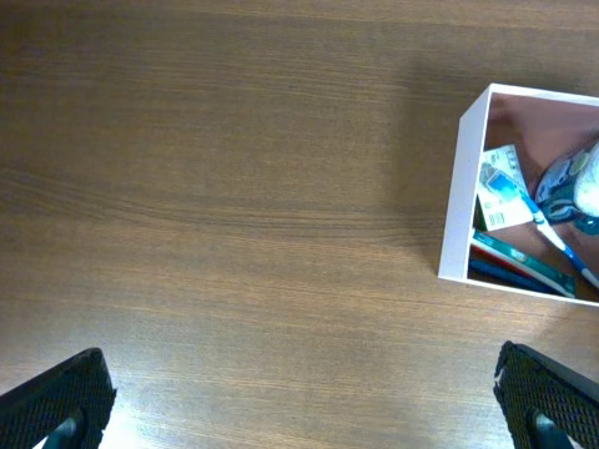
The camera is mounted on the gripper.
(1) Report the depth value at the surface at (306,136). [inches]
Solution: 19.1 in
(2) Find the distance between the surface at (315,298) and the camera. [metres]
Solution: 0.463 m
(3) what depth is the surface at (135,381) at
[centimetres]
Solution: 47.1 cm
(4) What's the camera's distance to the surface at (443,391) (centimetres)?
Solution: 44.1 cm
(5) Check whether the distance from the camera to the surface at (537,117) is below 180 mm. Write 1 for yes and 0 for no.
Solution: 0
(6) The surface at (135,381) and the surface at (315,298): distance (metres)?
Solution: 0.229 m
